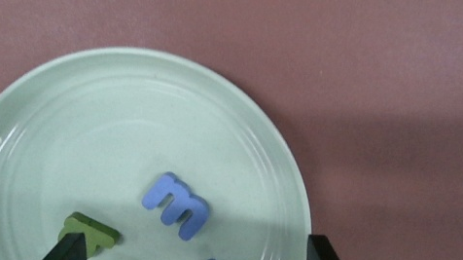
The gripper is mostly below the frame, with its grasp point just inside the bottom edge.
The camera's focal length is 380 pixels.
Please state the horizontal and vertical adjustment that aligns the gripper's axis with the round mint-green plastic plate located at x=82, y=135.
To center the round mint-green plastic plate located at x=82, y=135 on the tool axis, the gripper moves 0.071 meters left and 0.043 meters up.
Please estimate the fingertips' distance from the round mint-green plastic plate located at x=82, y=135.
About 0.105 meters from the round mint-green plastic plate located at x=82, y=135.
